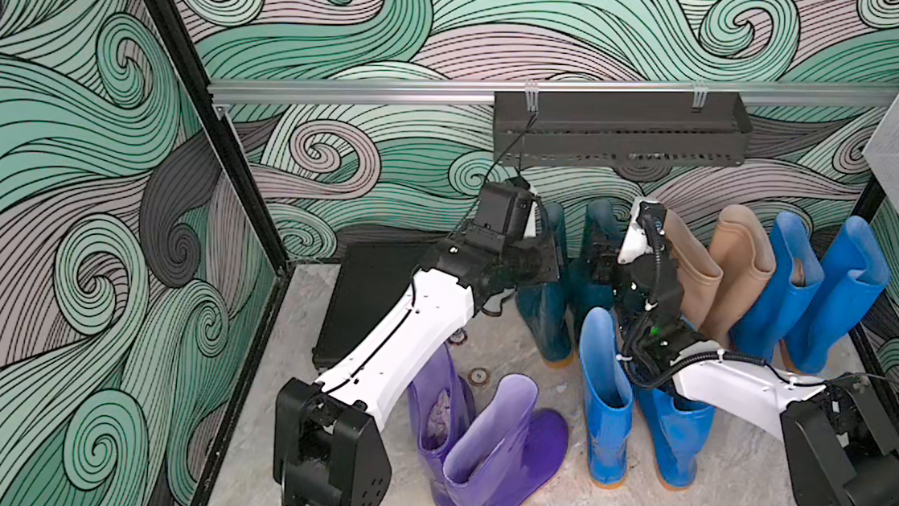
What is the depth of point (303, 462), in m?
0.533
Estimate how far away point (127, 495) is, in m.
0.821
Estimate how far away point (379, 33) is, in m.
0.919
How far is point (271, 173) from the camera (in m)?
1.113
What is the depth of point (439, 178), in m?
1.132
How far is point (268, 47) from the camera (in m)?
0.936
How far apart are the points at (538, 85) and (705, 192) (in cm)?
41.0
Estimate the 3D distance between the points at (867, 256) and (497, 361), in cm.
62.3
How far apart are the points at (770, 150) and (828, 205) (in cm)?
21.0
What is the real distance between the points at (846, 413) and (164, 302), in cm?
93.6
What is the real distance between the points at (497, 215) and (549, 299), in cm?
25.8
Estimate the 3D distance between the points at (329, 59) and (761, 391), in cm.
83.9
